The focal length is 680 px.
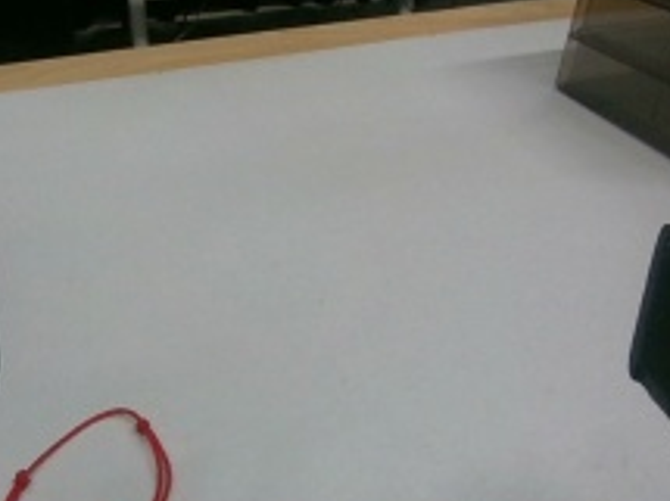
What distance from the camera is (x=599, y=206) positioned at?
13.00 inches

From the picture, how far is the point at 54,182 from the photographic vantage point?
1.043ft

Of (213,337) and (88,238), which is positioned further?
(88,238)

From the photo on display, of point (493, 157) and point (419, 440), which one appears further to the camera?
point (493, 157)

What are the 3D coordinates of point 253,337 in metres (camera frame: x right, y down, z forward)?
(-0.030, 0.032, 0.246)

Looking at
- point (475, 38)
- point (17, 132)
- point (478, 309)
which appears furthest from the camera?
point (475, 38)

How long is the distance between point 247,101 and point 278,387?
21.9 cm

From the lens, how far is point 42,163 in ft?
1.085

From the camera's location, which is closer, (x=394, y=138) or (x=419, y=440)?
(x=419, y=440)

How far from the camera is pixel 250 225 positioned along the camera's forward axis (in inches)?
11.80

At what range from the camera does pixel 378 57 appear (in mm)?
458

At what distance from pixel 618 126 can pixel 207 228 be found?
243 mm

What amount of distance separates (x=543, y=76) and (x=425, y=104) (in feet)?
0.306

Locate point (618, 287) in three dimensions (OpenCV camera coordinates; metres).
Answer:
(0.111, 0.014, 0.285)

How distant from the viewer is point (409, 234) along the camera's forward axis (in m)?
0.304

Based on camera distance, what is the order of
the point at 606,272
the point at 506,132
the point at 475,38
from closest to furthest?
the point at 606,272 < the point at 506,132 < the point at 475,38

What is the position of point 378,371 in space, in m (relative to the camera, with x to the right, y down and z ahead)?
(0.014, 0.042, 0.239)

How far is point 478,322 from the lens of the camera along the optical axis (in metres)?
0.263

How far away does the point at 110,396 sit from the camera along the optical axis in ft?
0.720

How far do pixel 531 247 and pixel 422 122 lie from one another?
0.117 m

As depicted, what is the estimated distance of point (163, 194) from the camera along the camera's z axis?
0.316 meters

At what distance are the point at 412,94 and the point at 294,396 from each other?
24.6 cm

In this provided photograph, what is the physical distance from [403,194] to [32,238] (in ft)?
0.563
